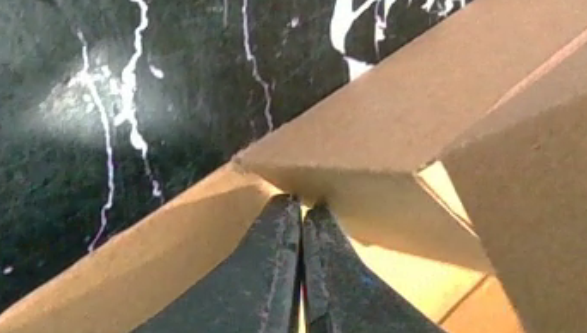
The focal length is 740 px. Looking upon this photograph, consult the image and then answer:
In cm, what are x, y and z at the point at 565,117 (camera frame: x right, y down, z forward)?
(3.8, -0.7, 10.3)

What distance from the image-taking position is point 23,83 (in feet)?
0.373

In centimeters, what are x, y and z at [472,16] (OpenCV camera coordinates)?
(4.4, -3.7, 17.8)

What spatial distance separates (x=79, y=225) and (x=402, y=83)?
0.070 m

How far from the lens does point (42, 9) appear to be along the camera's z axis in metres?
0.112

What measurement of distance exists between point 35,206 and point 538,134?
79mm

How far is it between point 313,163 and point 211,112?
2.3cm

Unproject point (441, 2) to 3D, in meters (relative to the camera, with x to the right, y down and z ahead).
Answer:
(0.037, -0.041, 0.181)

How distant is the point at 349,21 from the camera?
16.0 centimetres

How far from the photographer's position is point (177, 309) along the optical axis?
0.294 feet

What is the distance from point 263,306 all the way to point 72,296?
5.0cm

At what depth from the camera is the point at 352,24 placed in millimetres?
161

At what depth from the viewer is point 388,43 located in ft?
0.561

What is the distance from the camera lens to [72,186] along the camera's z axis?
0.410ft

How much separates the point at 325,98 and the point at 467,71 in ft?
0.105

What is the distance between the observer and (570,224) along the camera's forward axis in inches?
4.02

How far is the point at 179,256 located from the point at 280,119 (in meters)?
0.036

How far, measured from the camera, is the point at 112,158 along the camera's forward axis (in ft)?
0.421
